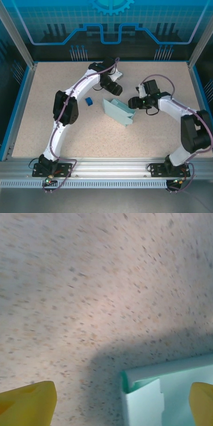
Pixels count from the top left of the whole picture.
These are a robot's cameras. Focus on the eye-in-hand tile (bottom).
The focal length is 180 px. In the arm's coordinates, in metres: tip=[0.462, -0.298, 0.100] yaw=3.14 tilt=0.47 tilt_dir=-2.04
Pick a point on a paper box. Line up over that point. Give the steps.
Paper box: at (180, 383)
Going straight down, the gripper lands at: (103, 354)
Offset right in the image ≈ 0.083 m
Offset up in the image ≈ -0.035 m
Image right, in the arm's axes = (cos(yaw), sin(yaw)) = (cos(3.14), sin(3.14)) = (-1.000, 0.002)
Image up, in the arm's axes = (-sin(yaw), cos(yaw)) = (-0.002, -1.000)
Move = offset right × image right + offset up × image up = 0.083 × (-1.000, 0.002) + (-0.035) × (-0.002, -1.000) = (-0.083, 0.035) m
Target = tip + move = (0.462, -0.298) + (-0.083, 0.035) = (0.379, -0.263) m
Distance to move = √((-0.083)² + 0.035²) = 0.090 m
Lined up already (within 0.02 m)? 0.090 ≥ 0.02, so no
